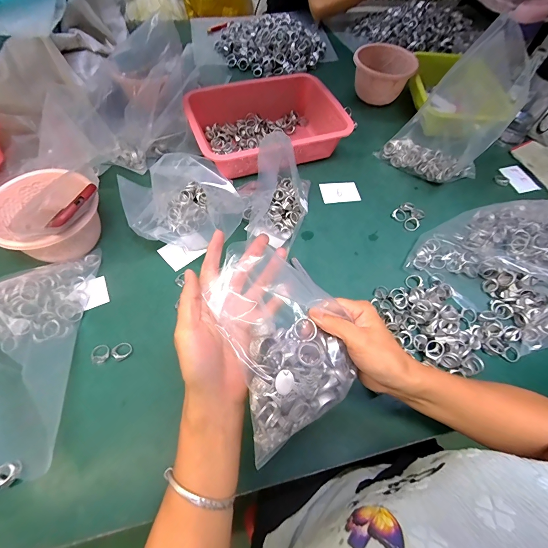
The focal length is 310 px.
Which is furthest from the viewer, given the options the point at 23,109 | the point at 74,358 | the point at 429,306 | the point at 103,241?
the point at 23,109

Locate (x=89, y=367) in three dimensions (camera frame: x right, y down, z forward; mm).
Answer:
(-247, 125, 412)

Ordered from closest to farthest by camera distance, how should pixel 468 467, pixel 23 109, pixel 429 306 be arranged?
1. pixel 468 467
2. pixel 429 306
3. pixel 23 109

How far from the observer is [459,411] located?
306mm

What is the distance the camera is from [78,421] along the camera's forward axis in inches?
15.00

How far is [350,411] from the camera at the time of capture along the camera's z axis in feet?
1.31

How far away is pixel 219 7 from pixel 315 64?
2.824 feet

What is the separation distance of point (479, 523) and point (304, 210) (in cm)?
46.6

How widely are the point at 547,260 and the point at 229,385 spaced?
58.0 cm

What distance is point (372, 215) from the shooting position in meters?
0.58

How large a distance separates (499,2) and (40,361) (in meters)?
1.80

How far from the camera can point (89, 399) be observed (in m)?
0.39

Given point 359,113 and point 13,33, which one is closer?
point 13,33

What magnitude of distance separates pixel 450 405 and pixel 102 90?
80.7 cm

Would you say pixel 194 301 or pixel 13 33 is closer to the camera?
pixel 194 301

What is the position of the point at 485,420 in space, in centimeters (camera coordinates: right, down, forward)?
(21.3, 14.8, 31.0)

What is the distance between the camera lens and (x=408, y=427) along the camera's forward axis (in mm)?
389

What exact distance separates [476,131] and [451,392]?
0.53m

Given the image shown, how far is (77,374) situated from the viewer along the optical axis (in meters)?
0.41

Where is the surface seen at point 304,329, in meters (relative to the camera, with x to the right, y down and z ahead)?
(0.029, 0.053, 0.292)

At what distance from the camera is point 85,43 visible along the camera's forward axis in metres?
0.65

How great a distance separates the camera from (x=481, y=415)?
30.9 centimetres

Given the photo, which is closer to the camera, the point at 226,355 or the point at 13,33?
the point at 226,355
